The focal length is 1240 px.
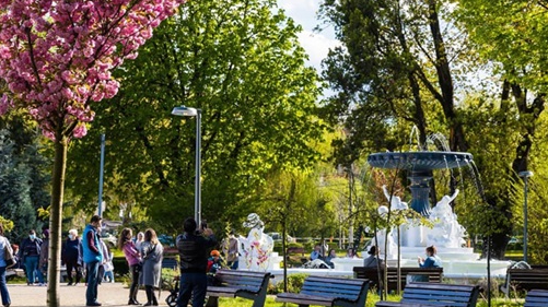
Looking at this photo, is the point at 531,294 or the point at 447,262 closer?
the point at 531,294

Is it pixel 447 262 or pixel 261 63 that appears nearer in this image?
pixel 447 262

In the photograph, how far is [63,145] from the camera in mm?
10923

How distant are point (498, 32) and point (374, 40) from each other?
20.3 meters

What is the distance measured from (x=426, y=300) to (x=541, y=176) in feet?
95.0

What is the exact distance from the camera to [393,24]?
4860cm

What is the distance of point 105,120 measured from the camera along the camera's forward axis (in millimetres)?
45375

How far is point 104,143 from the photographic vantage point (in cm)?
4523

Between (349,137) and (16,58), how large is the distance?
40350mm

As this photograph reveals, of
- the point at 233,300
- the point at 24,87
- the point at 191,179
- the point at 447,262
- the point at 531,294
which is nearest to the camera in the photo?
the point at 24,87

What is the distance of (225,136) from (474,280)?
15065 millimetres

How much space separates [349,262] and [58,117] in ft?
90.1

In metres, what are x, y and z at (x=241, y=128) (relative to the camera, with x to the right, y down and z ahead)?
(-1.19, -0.91, 44.93)

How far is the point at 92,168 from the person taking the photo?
160 ft

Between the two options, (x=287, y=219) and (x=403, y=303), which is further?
(x=287, y=219)

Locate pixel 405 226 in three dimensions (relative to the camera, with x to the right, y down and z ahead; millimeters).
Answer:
(4185, 2339, 39817)

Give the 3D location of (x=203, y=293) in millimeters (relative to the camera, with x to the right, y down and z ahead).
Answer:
(-996, 1991, 17577)

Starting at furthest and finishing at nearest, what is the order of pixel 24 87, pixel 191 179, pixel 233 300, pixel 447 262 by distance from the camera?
pixel 191 179
pixel 447 262
pixel 233 300
pixel 24 87

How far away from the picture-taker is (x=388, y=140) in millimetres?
49817

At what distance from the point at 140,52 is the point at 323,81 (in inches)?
379

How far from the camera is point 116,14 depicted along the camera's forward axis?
35.3 feet

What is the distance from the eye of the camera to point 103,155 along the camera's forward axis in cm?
4452

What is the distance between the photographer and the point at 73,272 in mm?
37680
